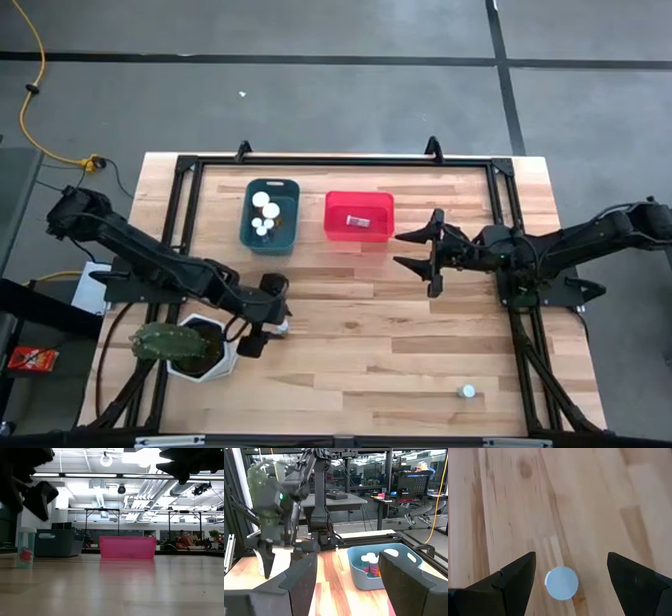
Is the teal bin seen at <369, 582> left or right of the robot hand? Right.
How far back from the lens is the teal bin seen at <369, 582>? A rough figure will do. 412 mm.
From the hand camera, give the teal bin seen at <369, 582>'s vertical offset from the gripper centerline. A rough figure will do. 218 mm down.
